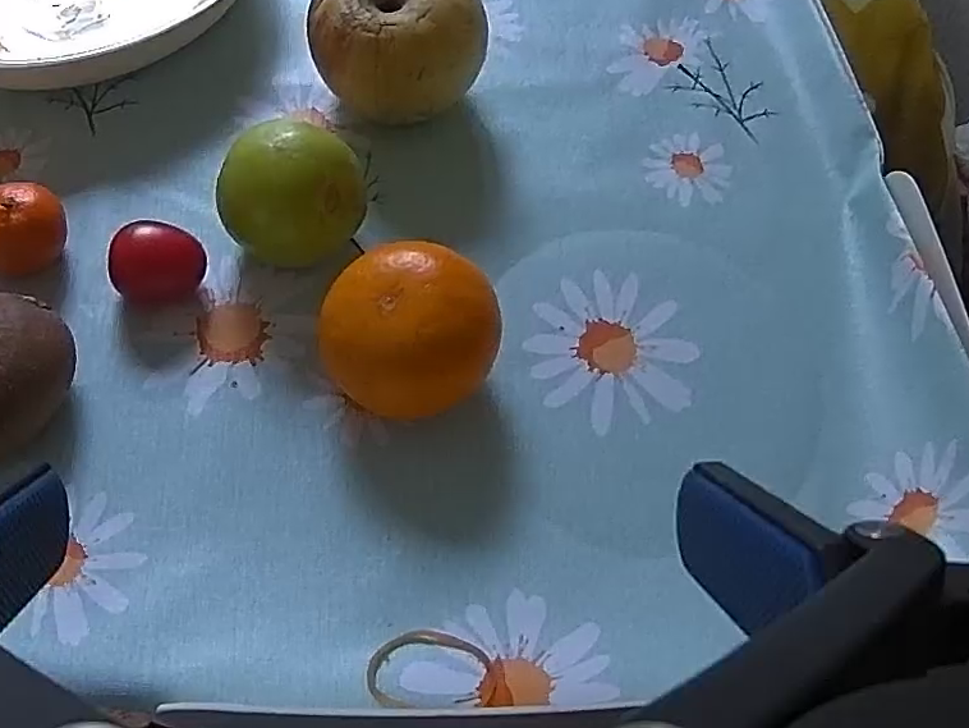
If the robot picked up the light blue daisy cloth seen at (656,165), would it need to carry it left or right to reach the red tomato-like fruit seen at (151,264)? left
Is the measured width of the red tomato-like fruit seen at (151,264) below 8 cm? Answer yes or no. Yes
